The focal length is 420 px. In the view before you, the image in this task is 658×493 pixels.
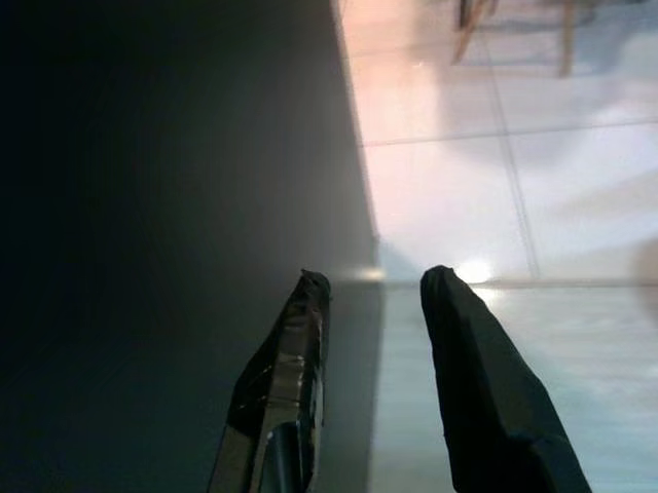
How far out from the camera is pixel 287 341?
0.248 feet

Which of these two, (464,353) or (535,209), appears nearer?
(464,353)

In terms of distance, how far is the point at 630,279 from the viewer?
2.658 ft

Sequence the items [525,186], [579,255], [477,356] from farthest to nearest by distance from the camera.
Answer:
[525,186]
[579,255]
[477,356]

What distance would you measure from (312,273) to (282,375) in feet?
0.12

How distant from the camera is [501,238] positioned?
0.90m

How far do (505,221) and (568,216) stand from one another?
0.430 ft

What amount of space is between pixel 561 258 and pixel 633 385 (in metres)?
0.27

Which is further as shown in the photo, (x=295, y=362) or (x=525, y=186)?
(x=525, y=186)

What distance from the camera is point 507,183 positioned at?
989 millimetres

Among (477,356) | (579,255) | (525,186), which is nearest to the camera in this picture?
(477,356)

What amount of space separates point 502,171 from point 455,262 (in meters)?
0.29

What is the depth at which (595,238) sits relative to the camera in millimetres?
870

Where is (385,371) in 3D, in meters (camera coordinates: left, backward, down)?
(-0.094, -0.767, 0.227)

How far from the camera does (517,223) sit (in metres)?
0.92

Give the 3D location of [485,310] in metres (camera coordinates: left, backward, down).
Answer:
(-0.031, -0.085, 0.013)

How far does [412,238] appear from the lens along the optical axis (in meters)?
0.94

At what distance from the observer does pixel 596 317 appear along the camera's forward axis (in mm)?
772

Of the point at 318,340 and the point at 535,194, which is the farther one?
the point at 535,194

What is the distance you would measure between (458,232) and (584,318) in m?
0.29

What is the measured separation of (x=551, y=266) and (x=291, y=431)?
2.967 feet

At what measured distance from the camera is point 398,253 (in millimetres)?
920

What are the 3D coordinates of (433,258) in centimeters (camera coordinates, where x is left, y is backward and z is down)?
(-21.3, -89.9, 2.5)
